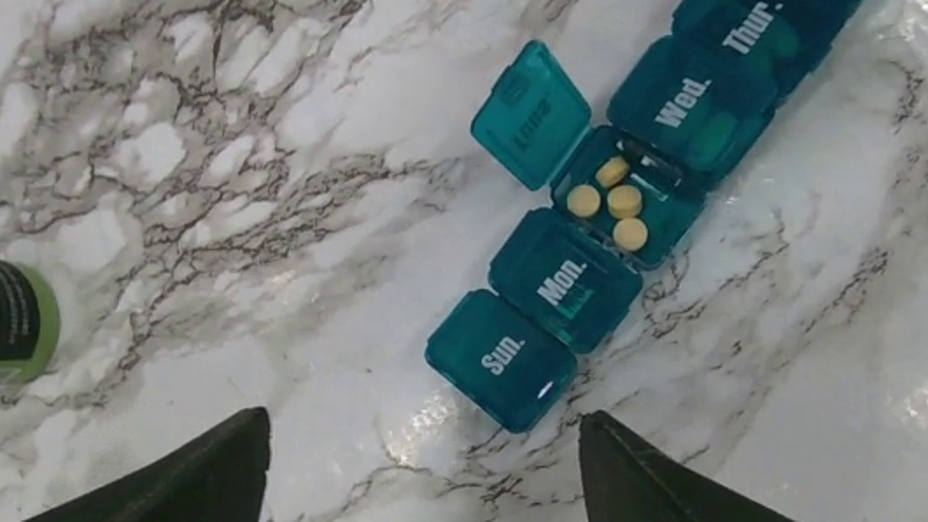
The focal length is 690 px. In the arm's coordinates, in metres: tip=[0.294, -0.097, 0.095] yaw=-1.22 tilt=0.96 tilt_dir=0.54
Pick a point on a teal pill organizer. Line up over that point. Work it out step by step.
Teal pill organizer: pixel (512, 368)
Going straight down, the gripper lands at: (477, 416)
Gap right in the picture ≈ 0.009 m
Gap up in the picture ≈ 0.014 m
Picture right, in the arm's axes = (cos(yaw), sin(yaw)) = (cos(-1.22), sin(-1.22)) = (0.344, -0.939)
Picture up, in the arm's axes = (-sin(yaw), cos(yaw)) = (0.939, 0.344)
Move = gap right * picture right + gap up * picture up = 0.009 * (0.344, -0.939) + 0.014 * (0.939, 0.344) = (0.016, -0.004) m
Goal = tip + move = (0.294, -0.097) + (0.016, -0.004) = (0.310, -0.101) m
Length of the move = sqrt(0.016^2 + (-0.004)^2) = 0.016 m
Lined up to begin with (within 0.02 m)? 0.016 < 0.02, so yes
